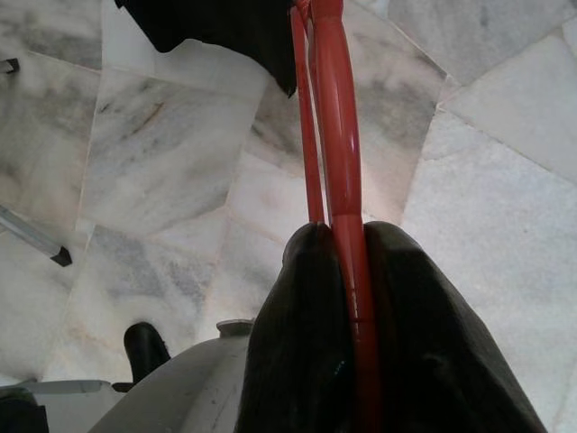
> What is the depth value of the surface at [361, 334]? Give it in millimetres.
Maybe 66 mm.
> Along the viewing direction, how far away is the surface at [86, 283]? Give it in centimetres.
The depth is 71.3 cm.
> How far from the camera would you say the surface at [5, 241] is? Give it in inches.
Around 29.6 in.
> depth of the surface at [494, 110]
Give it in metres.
The depth is 0.651 m.
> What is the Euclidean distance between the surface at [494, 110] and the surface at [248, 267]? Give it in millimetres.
Just about 527 mm.
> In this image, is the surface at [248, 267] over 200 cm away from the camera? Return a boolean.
false
